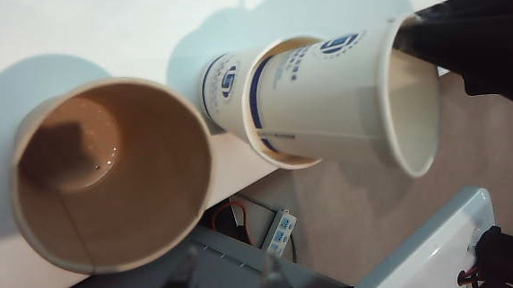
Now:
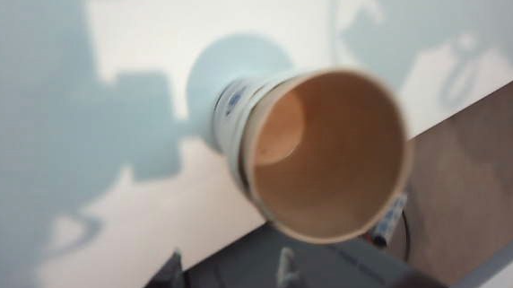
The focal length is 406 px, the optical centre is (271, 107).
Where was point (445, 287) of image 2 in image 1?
[350, 286]
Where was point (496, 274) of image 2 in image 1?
[402, 259]
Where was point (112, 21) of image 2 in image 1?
out of view
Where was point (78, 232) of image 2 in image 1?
hidden
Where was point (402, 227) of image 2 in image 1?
[290, 250]
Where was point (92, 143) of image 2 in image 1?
hidden
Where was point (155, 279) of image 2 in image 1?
on the gripper
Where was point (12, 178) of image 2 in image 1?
out of view
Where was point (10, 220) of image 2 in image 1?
out of view
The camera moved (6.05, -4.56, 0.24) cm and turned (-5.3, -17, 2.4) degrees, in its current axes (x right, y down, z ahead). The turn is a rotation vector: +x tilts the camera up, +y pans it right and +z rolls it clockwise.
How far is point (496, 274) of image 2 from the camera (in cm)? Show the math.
Match in image 1: (402, 259)
Lens distortion: small
With the camera's turn undone = (402, 259) rotated by (5.3, 17, -2.4) degrees = (554, 229)
Disparity in x = 554 − 496 = 58 px
Pixels from centre = 554 − 271 = 283 px
Depth = (focal length × move right − pixels from centre × move ahead) ÷ disparity = (406 × 6.05 − 283 × 0.24) ÷ 58 = (2456.3 − 67.92) ÷ 58 = 2388.38 ÷ 58 = 41.2 cm
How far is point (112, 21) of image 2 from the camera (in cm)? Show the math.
Match in image 1: out of view, so can't triangulate
Depth by eye ≈ 23.8 cm
